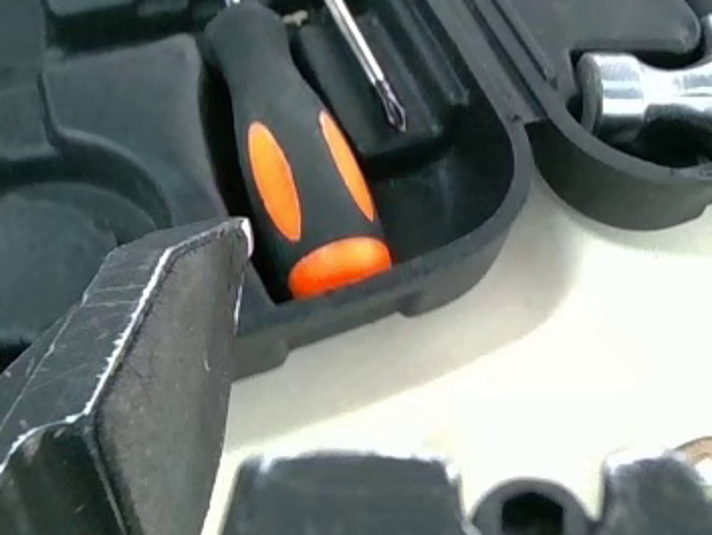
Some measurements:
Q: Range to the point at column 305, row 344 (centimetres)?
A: 16.6 centimetres
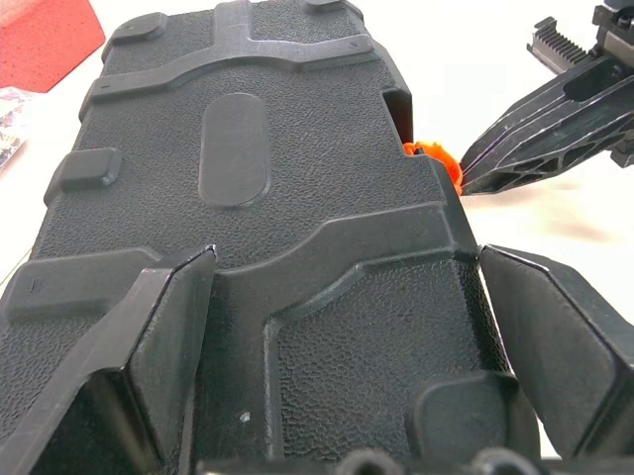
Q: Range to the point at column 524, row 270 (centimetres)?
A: 8.1 centimetres
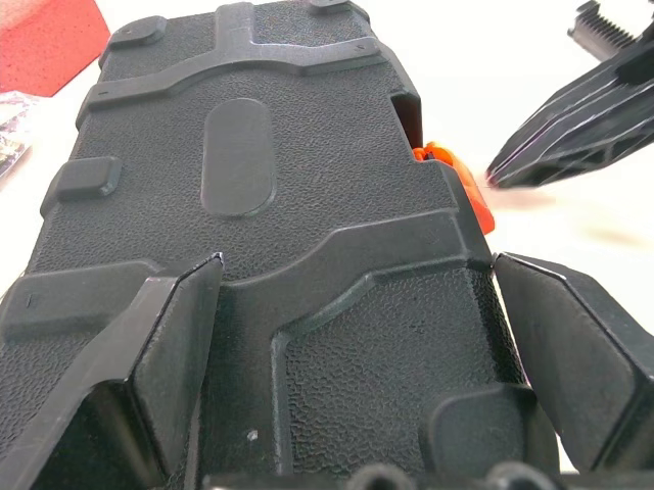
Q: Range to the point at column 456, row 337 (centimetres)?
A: 9.3 centimetres
